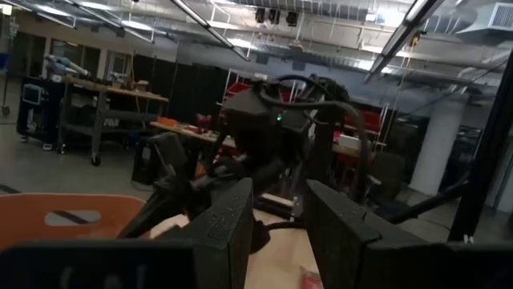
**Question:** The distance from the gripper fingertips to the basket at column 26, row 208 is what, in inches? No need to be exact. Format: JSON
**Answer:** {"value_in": 14}

